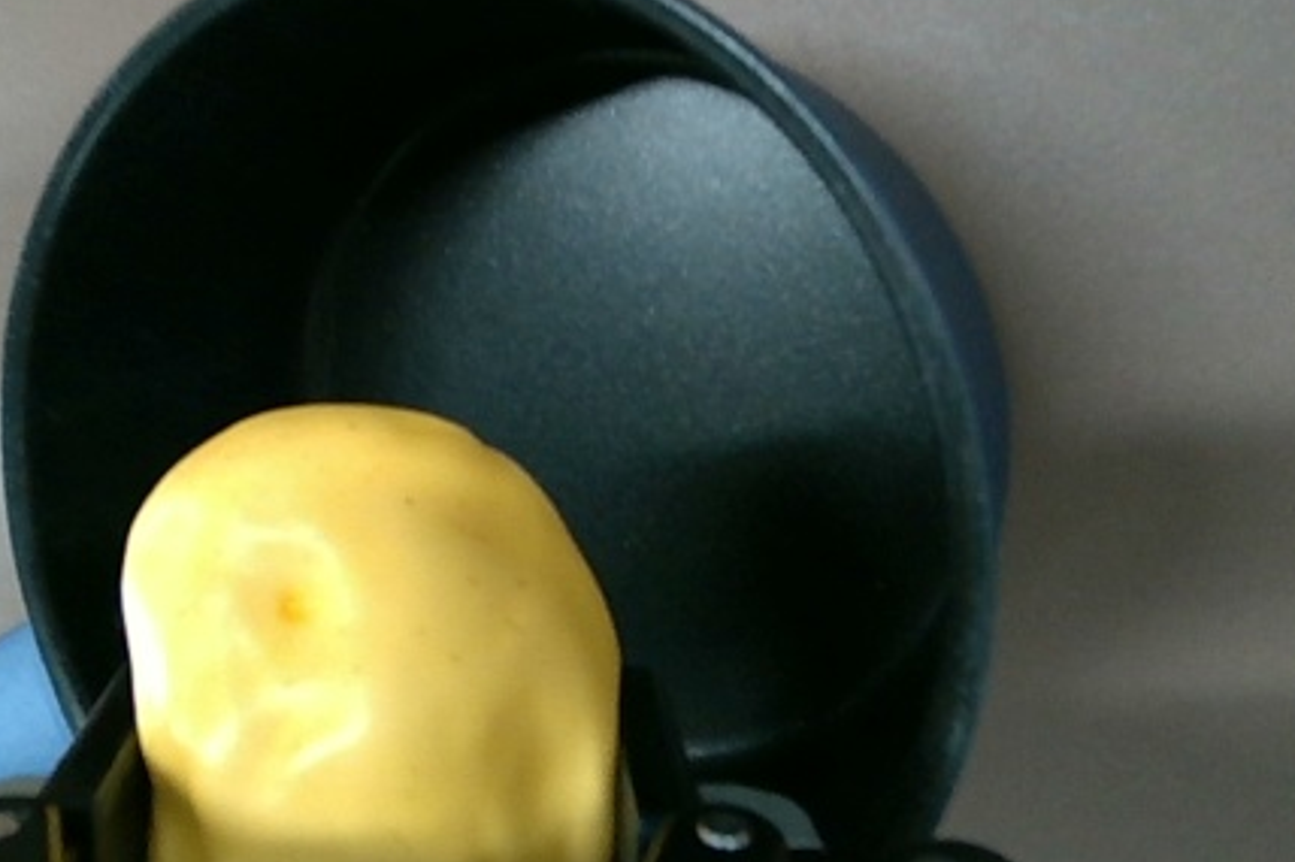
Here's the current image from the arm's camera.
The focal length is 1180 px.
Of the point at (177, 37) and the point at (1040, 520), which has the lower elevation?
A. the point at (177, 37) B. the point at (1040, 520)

B

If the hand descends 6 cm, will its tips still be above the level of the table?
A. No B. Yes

B

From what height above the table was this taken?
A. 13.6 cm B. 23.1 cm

B

